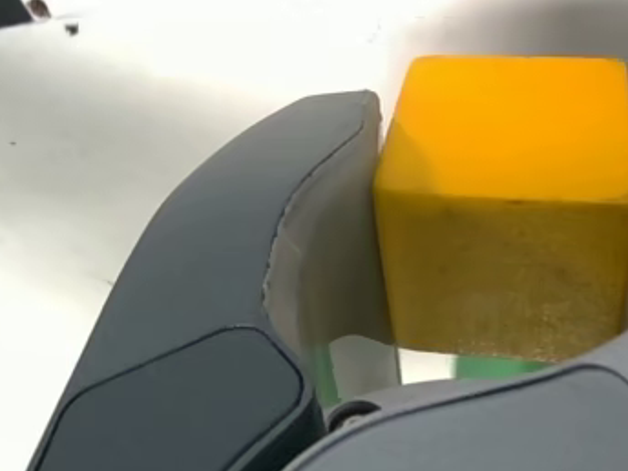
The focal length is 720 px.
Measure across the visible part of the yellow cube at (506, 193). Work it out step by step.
Physical size ≈ 5.3 cm
Edge pixels: (503, 355), (510, 56)
Apparent size = √((510 - 503)² + (355 - 56)²) = 299 px
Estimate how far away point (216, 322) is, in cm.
7.7
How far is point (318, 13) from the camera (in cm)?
24.9
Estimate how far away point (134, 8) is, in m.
0.260
